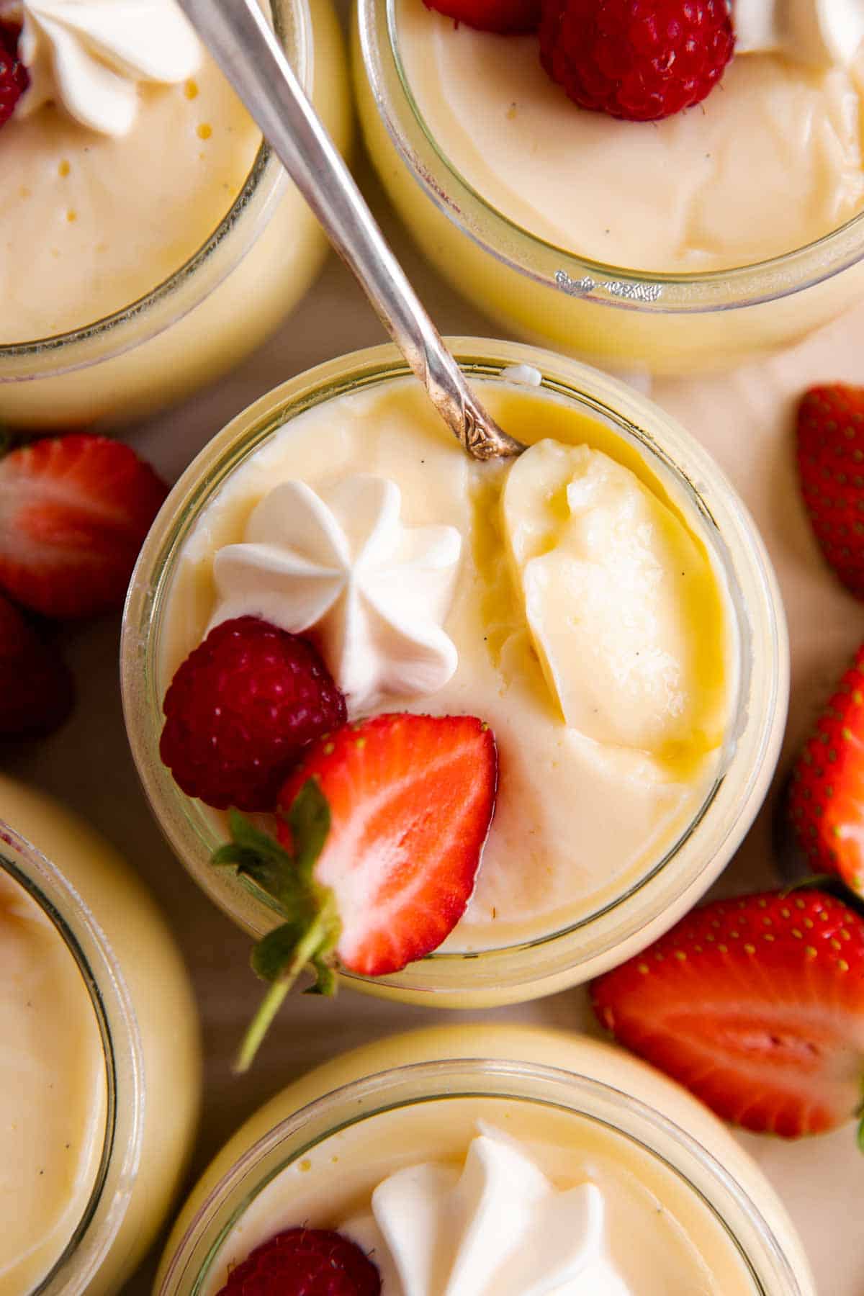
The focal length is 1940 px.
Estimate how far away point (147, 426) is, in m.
0.291
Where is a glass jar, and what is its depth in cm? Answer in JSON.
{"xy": [744, 722], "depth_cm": 23.5}
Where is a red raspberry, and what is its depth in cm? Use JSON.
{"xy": [246, 713], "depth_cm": 21.6}
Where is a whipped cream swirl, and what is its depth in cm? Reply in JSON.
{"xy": [348, 585], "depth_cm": 22.6}
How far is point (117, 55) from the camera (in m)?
0.244
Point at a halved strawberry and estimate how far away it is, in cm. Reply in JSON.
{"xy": [369, 849], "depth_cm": 21.5}
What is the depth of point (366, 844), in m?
0.215
